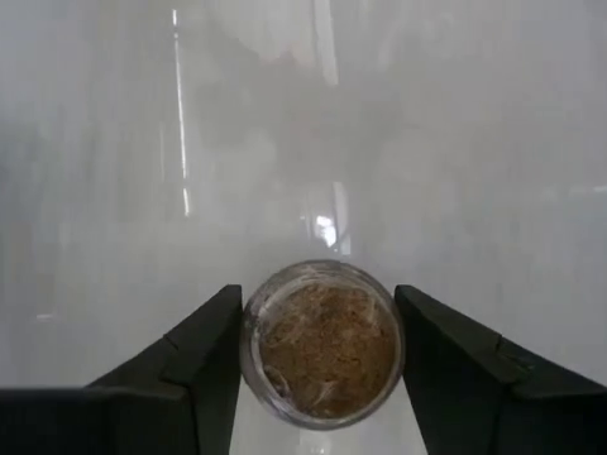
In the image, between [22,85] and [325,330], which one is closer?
[325,330]

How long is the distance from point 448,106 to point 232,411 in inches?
6.05

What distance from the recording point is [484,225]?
177mm

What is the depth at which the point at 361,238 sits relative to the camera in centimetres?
17.3

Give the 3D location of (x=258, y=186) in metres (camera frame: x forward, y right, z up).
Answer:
(0.172, -0.019, 0.017)

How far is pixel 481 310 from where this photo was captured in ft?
0.57

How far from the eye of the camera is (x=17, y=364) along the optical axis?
0.16 meters

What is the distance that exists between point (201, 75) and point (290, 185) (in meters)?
0.06

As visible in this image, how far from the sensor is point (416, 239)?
17.4 centimetres

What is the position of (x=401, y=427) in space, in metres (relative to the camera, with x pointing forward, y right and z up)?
(0.166, 0.039, -0.081)

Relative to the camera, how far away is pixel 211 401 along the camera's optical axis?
70 millimetres

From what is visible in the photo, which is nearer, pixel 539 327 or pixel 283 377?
pixel 283 377

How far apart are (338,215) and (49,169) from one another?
4.82 inches

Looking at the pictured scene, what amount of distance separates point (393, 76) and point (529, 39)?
0.06 m

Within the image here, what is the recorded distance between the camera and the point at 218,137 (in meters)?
0.17

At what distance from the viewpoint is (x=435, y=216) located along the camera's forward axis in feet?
0.58

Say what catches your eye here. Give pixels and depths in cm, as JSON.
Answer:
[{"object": "small round spice jar", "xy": [319, 339], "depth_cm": 8.7}]
